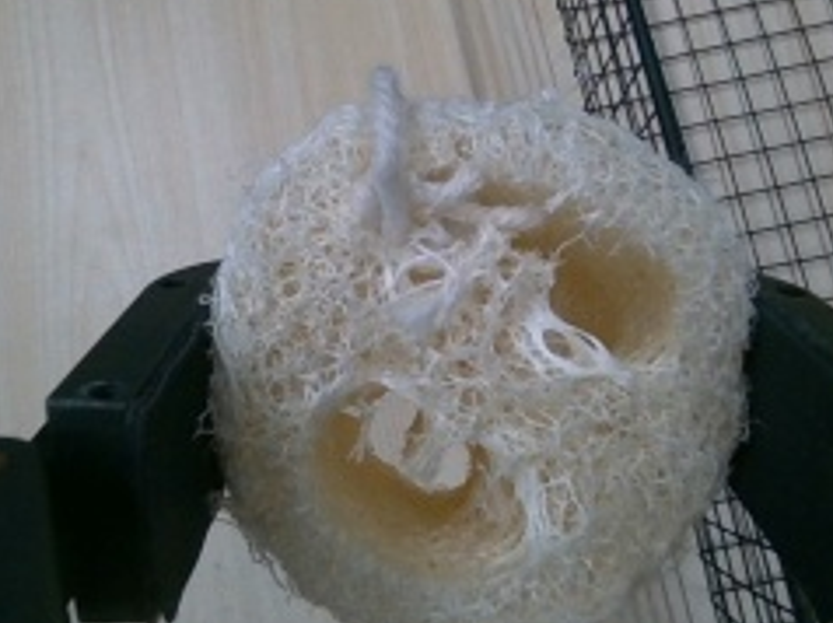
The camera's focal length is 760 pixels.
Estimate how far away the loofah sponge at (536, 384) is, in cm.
8.1
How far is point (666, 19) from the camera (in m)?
0.265
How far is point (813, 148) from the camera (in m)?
0.253
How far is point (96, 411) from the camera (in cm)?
6.7
